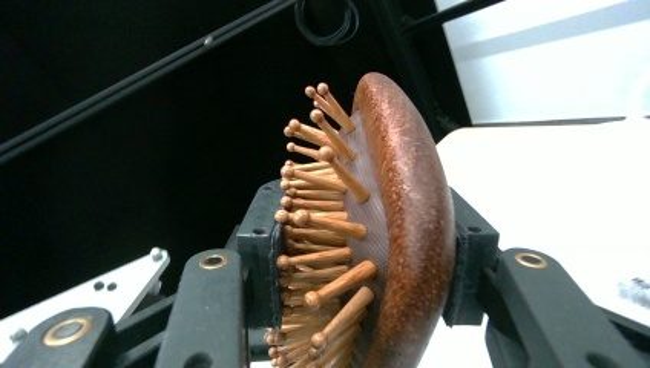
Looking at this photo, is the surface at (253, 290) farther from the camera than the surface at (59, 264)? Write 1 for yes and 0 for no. 0
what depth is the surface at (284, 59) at approx. 130.7 cm
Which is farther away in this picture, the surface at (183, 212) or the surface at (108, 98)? the surface at (183, 212)
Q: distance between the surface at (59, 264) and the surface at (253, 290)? approx. 126.2 cm
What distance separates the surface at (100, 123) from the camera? approx. 101.0 cm
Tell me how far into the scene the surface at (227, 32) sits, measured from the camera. approx. 111.8 cm
